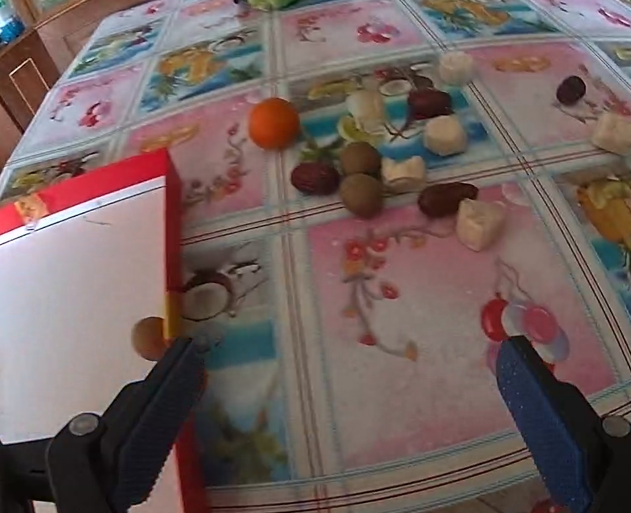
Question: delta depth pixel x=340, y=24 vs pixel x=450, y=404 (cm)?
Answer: 20.0

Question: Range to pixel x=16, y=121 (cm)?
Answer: 110.7

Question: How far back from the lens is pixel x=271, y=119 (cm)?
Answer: 23.8

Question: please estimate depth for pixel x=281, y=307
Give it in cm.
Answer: 19.3

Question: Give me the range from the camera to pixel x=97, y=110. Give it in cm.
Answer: 35.5

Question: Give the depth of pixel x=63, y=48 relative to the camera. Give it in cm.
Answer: 108.0

